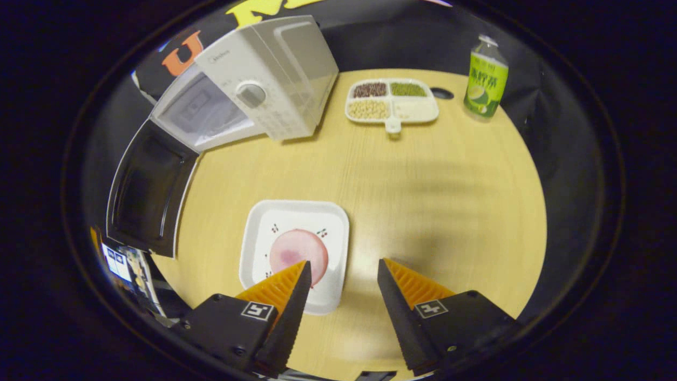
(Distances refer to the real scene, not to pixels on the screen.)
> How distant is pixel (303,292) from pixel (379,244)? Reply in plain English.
Just about 10.6 centimeters.
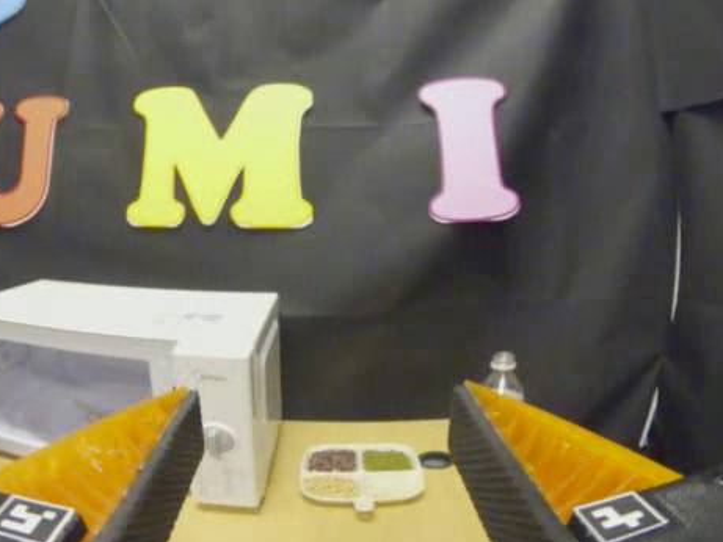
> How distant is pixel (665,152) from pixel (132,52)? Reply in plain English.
Just about 108.0 centimeters.
